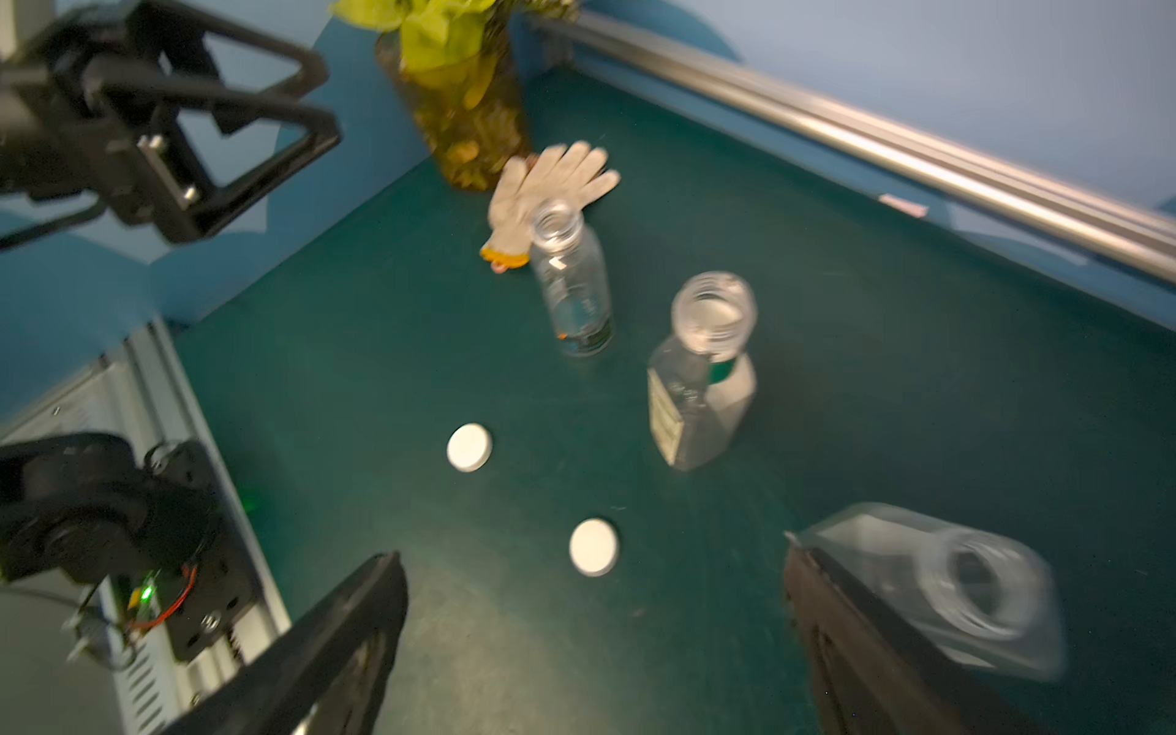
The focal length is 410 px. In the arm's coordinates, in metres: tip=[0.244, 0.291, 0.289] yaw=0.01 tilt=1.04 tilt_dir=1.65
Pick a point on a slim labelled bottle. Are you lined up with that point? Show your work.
Slim labelled bottle: pixel (700, 365)
Spot straight below the gripper: (630, 618)
Offset right in the picture ~ 0.053 m
Offset up in the picture ~ 0.120 m
Picture right, in the arm's axes = (cos(yaw), sin(yaw)) = (cos(0.01), sin(0.01)) = (1.000, 0.010)
Picture up, in the arm's axes = (-sin(yaw), cos(yaw)) = (-0.010, 1.000)
Move = offset right * picture right + offset up * picture up = 0.053 * (1.000, 0.010) + 0.120 * (-0.010, 1.000) = (0.052, 0.121) m
Goal = tip + move = (0.244, 0.291) + (0.052, 0.121) = (0.296, 0.412) m
Distance to move = sqrt(0.052**2 + 0.121**2) = 0.132 m
Lined up (within 0.02 m)? 0.132 >= 0.02, so no
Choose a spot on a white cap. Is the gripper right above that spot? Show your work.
White cap: pixel (467, 450)
Spot straight below the gripper: (630, 618)
Offset right in the picture ~ -0.155 m
Offset up in the picture ~ 0.132 m
Picture right, in the arm's axes = (cos(yaw), sin(yaw)) = (cos(0.01), sin(0.01)) = (1.000, 0.010)
Picture up, in the arm's axes = (-sin(yaw), cos(yaw)) = (-0.010, 1.000)
Move = offset right * picture right + offset up * picture up = -0.155 * (1.000, 0.010) + 0.132 * (-0.010, 1.000) = (-0.156, 0.130) m
Goal = tip + move = (0.244, 0.291) + (-0.156, 0.130) = (0.088, 0.421) m
Distance to move = sqrt((-0.156)**2 + 0.130**2) = 0.203 m
Lined up (within 0.02 m)? 0.203 >= 0.02, so no
